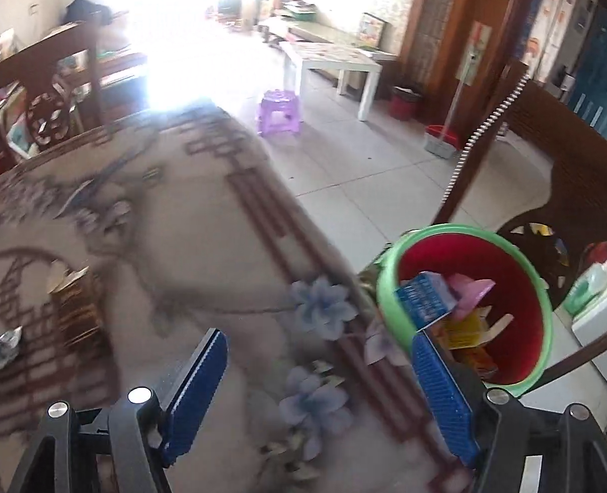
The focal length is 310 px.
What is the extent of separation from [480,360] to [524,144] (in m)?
2.96

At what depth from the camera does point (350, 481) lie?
0.591 ft

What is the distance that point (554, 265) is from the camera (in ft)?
1.16

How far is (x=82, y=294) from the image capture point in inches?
8.94

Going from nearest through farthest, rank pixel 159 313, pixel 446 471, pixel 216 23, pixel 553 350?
pixel 446 471, pixel 159 313, pixel 553 350, pixel 216 23

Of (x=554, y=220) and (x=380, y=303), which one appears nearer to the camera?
(x=380, y=303)

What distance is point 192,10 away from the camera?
11.362 feet

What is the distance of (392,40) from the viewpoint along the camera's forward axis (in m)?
2.12

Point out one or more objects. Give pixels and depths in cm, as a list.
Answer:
- patterned tablecloth (219, 239): 31.6 cm
- blue-and-white toothpaste box (423, 302): 27.4 cm
- brown carton (76, 307): 21.9 cm
- purple stool (277, 111): 176.2 cm

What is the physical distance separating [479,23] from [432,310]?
2.17 metres

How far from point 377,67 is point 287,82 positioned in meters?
0.69

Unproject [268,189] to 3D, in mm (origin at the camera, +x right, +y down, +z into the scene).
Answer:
(-43, -69, 371)

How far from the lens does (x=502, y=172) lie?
189.5 cm

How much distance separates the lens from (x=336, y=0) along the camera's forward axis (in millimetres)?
2435

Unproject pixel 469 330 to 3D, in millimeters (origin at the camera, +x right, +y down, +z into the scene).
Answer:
(221, 111, 359)

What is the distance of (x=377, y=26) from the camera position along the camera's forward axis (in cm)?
214.7

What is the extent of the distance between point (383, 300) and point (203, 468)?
0.759 feet

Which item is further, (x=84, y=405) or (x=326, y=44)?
(x=326, y=44)
